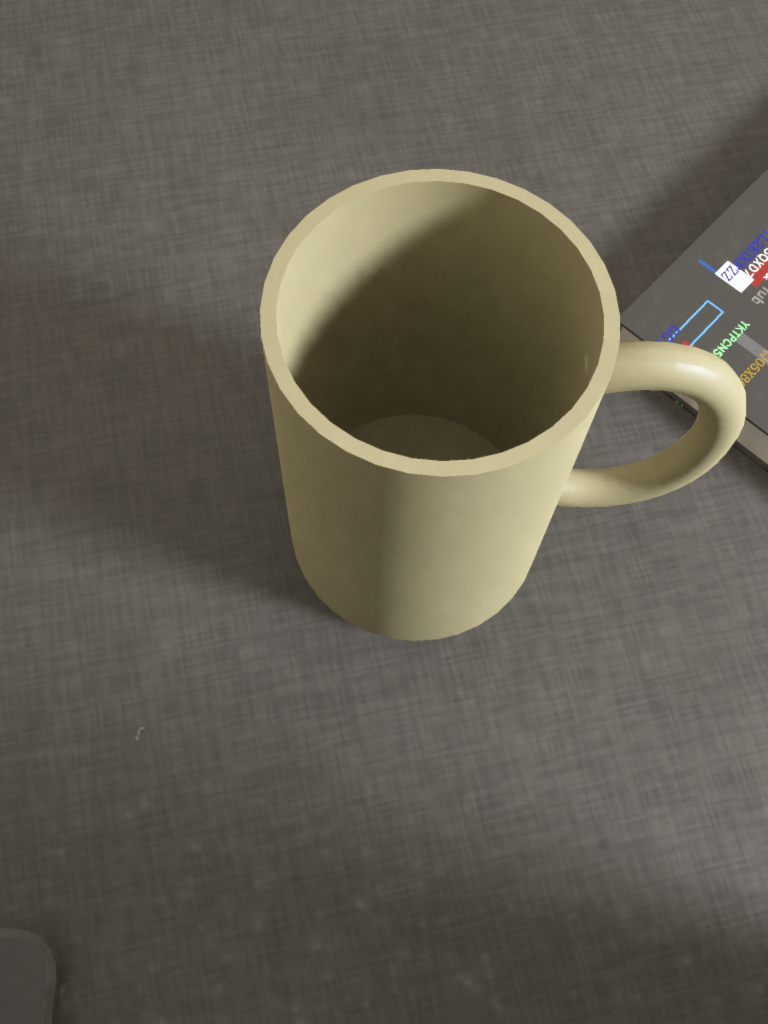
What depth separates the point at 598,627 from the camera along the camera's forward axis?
289mm

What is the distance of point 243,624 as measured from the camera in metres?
0.288

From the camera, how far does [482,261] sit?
9.39 inches

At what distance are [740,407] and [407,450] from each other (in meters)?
0.100

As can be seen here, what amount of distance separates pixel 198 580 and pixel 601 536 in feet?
0.359

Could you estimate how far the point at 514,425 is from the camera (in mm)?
286

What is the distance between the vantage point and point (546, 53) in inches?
14.45

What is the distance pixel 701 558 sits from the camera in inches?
11.72

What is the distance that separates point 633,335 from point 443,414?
0.193ft

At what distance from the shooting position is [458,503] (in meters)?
0.204

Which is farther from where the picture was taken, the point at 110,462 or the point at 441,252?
the point at 110,462

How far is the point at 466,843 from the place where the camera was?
0.267 metres

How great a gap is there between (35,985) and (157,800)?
0.048 metres

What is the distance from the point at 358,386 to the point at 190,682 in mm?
88

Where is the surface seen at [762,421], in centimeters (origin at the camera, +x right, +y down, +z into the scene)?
(10.2, -2.4, 29.7)

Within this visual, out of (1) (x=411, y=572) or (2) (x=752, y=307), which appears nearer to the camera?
(1) (x=411, y=572)

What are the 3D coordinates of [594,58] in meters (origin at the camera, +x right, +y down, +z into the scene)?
(0.070, -0.151, 0.367)

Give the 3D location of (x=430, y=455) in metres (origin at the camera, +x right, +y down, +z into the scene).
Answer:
(0.013, -0.016, 0.303)

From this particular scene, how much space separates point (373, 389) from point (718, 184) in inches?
5.58

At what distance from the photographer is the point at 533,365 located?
0.257m
